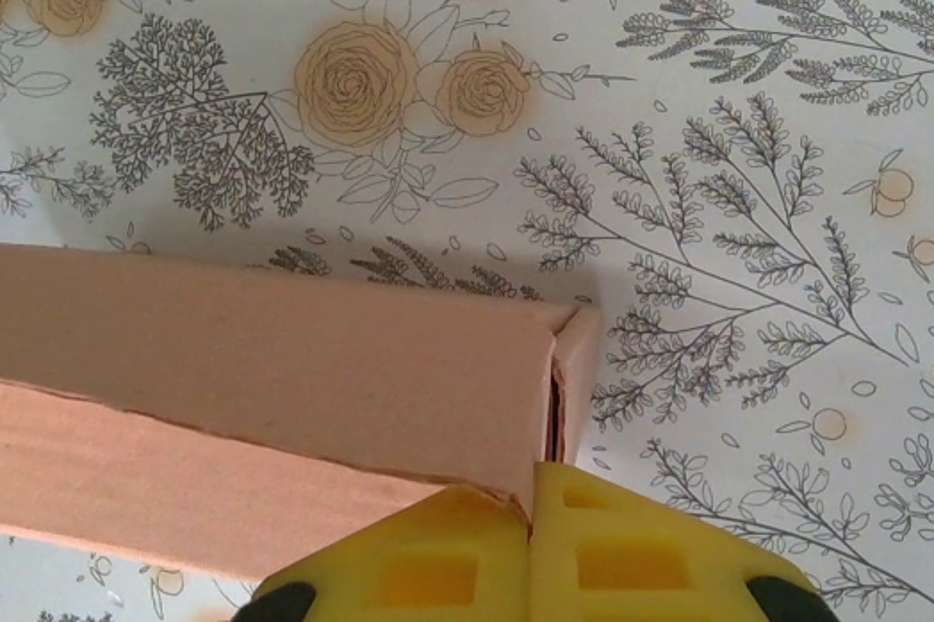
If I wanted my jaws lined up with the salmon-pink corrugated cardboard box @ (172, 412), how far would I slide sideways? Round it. left: 2 inches
